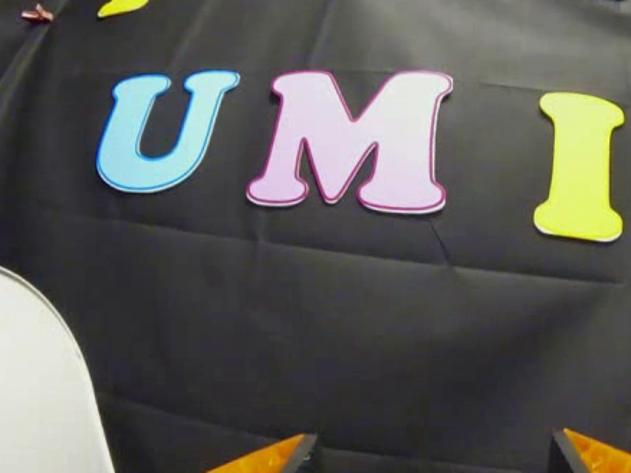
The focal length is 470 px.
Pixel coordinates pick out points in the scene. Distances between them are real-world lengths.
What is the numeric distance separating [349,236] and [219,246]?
252 millimetres

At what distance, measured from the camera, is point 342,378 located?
0.748 metres

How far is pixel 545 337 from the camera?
661 millimetres

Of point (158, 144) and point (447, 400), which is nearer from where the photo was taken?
point (447, 400)

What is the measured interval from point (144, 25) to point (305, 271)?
94.5 centimetres

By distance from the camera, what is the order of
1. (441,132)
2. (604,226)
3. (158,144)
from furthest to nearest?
(158,144)
(441,132)
(604,226)

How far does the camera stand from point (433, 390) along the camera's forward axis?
69.8 cm

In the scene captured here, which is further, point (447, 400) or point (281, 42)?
point (281, 42)

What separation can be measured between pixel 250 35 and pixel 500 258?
0.813 metres

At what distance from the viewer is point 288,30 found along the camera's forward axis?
1.006m

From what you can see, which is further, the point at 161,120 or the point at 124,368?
the point at 161,120

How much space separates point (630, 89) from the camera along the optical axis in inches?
28.85

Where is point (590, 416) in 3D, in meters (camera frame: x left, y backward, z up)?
(-0.416, -0.600, -0.332)

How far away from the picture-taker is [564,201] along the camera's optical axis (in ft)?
2.319

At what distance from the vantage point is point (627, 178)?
0.692 meters

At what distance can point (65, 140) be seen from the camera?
108.3cm

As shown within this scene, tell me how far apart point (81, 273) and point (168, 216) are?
265 millimetres

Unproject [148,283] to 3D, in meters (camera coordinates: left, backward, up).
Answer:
(0.338, -0.899, -0.102)

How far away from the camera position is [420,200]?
78.8cm

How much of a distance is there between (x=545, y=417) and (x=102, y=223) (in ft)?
3.164

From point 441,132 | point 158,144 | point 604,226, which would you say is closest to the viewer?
point 604,226

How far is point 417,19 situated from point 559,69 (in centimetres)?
33.6

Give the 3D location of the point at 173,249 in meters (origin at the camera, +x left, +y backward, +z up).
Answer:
(0.283, -0.903, -0.027)
